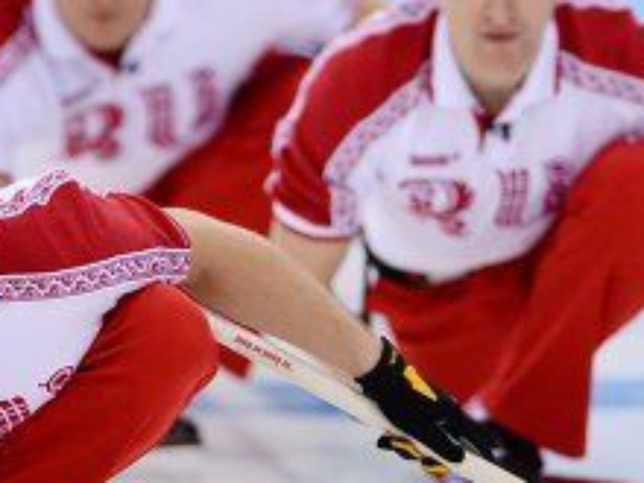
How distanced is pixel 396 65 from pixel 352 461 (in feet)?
2.78

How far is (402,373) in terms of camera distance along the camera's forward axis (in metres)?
7.45

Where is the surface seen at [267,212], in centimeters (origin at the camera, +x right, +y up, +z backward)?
(-9, 5, -1026)

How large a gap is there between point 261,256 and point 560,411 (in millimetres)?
1375

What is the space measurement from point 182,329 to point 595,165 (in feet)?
5.56

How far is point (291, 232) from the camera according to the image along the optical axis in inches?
344

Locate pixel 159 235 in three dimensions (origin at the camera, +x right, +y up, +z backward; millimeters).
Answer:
(-184, 7, -7208)

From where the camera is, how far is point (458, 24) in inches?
334

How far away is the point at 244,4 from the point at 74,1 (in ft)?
1.95

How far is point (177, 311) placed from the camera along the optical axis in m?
7.20

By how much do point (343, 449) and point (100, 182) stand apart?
1.06 meters

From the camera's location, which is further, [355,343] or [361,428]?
[361,428]

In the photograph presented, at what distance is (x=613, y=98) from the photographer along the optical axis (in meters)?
8.76

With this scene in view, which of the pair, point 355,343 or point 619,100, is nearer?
point 355,343

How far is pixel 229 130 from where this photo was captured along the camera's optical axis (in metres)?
10.5

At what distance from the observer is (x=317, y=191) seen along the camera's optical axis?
8.70 metres

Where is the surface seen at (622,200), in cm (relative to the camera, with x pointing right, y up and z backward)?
(41, 6, -867)

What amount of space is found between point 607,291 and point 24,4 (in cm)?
156

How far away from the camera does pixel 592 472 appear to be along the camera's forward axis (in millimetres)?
9022

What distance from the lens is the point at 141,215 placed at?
722 cm

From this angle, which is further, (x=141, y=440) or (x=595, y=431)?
(x=595, y=431)
